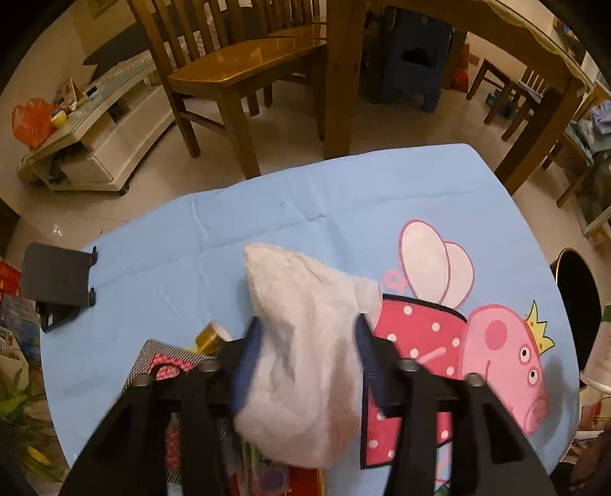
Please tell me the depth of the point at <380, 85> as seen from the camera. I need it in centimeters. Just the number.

92.9

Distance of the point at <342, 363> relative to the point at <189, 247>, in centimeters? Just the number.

15.2

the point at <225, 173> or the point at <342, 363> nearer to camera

point at <342, 363>

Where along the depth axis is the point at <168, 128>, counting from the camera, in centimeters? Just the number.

98.4

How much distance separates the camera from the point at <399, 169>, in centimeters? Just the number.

20.5

